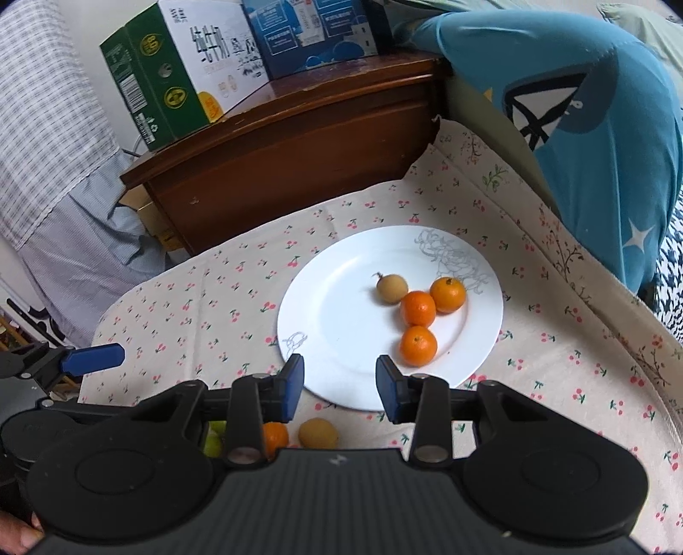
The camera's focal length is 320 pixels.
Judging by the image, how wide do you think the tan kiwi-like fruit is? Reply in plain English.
Around 2.9 centimeters, I'd say.
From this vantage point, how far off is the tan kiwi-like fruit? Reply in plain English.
Roughly 27.5 centimeters.
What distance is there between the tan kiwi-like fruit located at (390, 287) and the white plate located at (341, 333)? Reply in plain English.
~5.9 centimeters
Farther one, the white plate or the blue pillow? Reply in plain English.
It would be the white plate.
